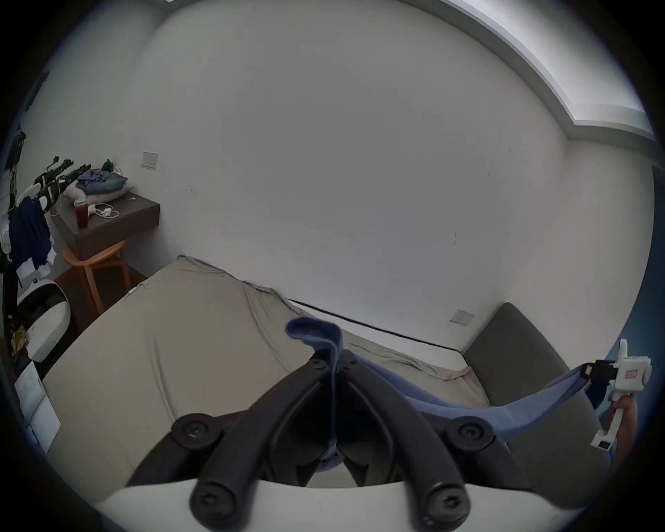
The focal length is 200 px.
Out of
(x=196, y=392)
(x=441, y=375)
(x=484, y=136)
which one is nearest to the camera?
(x=196, y=392)

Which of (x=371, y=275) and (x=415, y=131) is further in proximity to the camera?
(x=371, y=275)

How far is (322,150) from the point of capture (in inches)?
29.29

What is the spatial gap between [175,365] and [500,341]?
1.64 metres

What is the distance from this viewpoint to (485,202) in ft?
2.49

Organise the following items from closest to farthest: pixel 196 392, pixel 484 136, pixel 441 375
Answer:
pixel 196 392 → pixel 484 136 → pixel 441 375

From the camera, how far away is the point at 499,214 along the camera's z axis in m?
0.77

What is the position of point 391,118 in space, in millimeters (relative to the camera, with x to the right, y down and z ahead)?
(249, -631, 663)

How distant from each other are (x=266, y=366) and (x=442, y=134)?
3.942 feet

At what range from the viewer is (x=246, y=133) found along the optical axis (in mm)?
716

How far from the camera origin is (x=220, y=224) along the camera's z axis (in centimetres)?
90.3

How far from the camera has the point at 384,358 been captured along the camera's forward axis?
89.8cm

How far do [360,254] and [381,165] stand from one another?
0.42 metres

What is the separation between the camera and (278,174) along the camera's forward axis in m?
0.79

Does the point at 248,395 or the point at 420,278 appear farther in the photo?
the point at 420,278

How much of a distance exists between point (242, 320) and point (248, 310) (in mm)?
77

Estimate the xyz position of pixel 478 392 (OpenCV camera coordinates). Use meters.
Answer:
(0.889, 0.764, 0.818)

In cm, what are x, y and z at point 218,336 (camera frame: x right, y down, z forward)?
(-44.5, 27.0, 65.2)

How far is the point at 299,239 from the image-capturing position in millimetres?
915

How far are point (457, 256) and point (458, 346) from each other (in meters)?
0.74

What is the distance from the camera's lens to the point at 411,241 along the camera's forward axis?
88.3cm

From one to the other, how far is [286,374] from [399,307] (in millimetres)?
695

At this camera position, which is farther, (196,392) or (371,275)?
(371,275)
